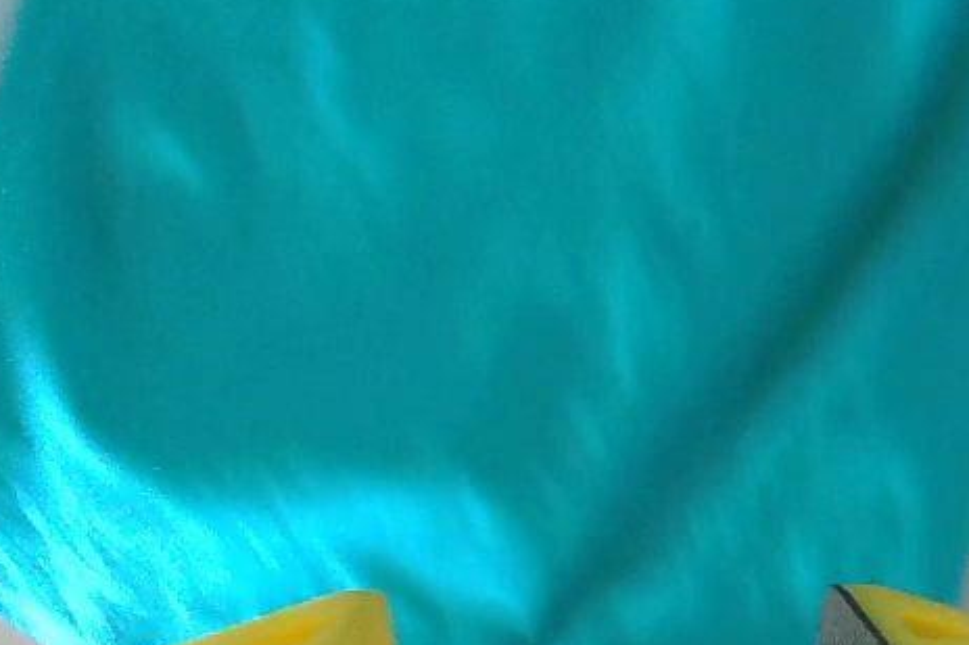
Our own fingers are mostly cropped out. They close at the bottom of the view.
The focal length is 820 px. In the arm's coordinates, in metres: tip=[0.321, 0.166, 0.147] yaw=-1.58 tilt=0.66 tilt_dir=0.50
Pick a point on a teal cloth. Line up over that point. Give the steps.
Teal cloth: at (508, 224)
Spot straight below the gripper: (774, 513)
Gap right in the image ≈ -0.070 m
Gap up in the image ≈ 0.077 m
Image right, in the arm's axes = (cos(yaw), sin(yaw)) = (cos(-1.58), sin(-1.58)) = (-0.009, -1.000)
Image up, in the arm's axes = (-sin(yaw), cos(yaw)) = (1.000, -0.009)
Move = gap right * image right + gap up * image up = -0.070 * (-0.009, -1.000) + 0.077 * (1.000, -0.009) = (0.078, 0.069) m
Target = tip + move = (0.321, 0.166) + (0.078, 0.069) = (0.399, 0.235) m
Distance to move = sqrt(0.078^2 + 0.069^2) = 0.104 m
Lined up before moving (within 0.02 m)? 0.104 >= 0.02, so no
